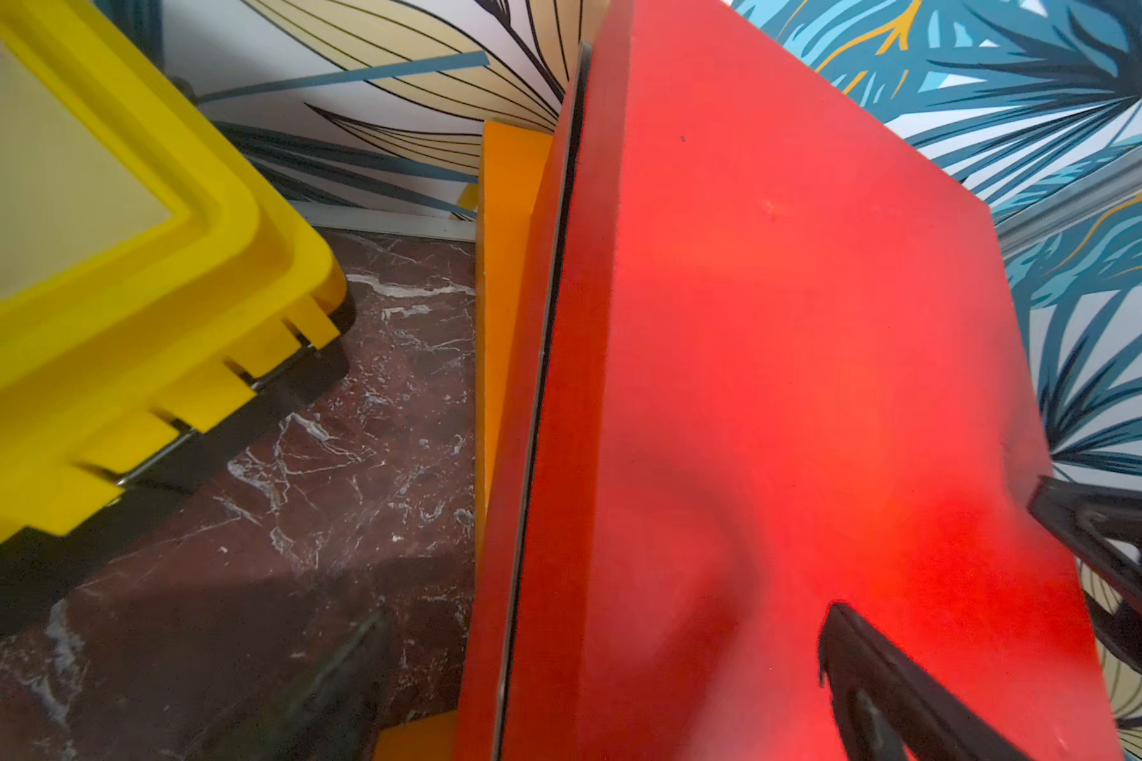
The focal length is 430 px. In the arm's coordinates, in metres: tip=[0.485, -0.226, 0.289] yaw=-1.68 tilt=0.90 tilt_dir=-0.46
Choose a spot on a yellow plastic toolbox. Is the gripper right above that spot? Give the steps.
Yellow plastic toolbox: pixel (172, 282)
Spot straight below the gripper: (610, 622)
Offset right in the image ≈ -0.135 m
Offset up in the image ≈ 0.101 m
Image right, in the arm's axes = (cos(yaw), sin(yaw)) = (cos(-1.68), sin(-1.68)) = (-0.109, -0.994)
Image up, in the arm's axes = (-sin(yaw), cos(yaw)) = (0.994, -0.109)
Move = offset right · image right + offset up · image up = -0.135 · (-0.109, -0.994) + 0.101 · (0.994, -0.109) = (0.115, 0.123) m
Target = tip + move = (0.485, -0.226) + (0.115, 0.123) = (0.600, -0.103) m
Length of the move = √(0.115² + 0.123²) = 0.168 m
Lined up (within 0.02 m)? 0.168 ≥ 0.02, so no
